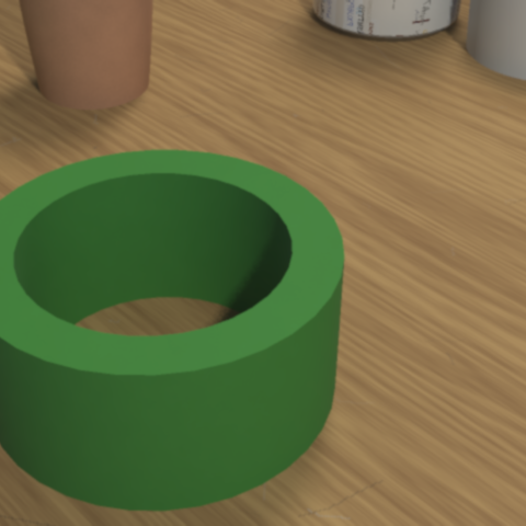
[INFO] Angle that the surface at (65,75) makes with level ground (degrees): 84
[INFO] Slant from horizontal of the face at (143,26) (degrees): 85
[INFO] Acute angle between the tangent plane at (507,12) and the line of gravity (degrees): 2
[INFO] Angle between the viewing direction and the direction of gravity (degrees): 54
